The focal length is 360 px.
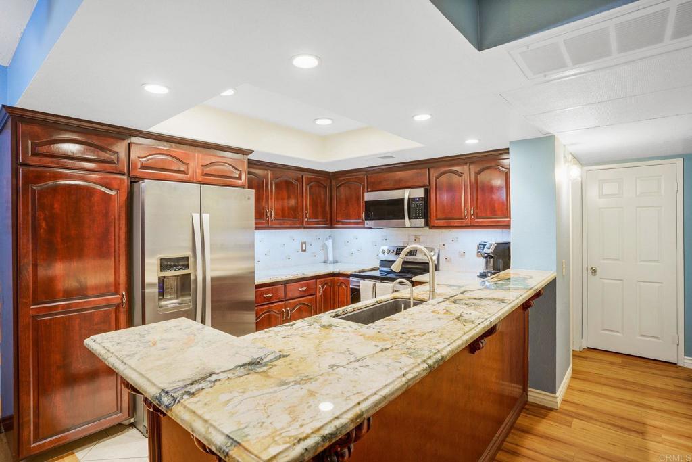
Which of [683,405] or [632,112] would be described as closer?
[632,112]

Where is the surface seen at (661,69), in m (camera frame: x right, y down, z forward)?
(1.36, -0.70, 1.55)

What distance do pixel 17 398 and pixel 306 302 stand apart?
236 cm

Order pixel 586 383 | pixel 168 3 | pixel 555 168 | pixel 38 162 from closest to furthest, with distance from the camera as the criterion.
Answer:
pixel 168 3 < pixel 38 162 < pixel 555 168 < pixel 586 383

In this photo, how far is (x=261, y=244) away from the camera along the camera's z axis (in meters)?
4.23

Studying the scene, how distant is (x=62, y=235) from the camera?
7.35ft

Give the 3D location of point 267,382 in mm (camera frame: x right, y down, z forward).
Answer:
(-189, 367, 874)

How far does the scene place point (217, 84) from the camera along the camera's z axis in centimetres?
172

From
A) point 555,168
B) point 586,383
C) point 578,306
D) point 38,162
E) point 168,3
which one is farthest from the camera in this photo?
point 578,306

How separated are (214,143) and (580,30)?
253cm

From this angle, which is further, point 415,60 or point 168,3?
point 415,60

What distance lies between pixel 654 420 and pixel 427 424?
2345mm

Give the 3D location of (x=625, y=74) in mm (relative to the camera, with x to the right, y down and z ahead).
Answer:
(1243, -698, 1604)

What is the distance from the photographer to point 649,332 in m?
3.72

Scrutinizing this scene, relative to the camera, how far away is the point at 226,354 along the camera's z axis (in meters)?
1.05

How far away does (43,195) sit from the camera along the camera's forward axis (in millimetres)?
2170

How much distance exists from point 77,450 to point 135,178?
1.82 metres

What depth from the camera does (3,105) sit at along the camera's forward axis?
2.02 meters

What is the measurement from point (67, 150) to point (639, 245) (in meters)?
5.06

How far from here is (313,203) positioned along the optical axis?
4441mm

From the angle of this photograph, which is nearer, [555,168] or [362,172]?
[555,168]

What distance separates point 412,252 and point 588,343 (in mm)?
2214

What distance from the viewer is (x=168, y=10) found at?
44.9 inches
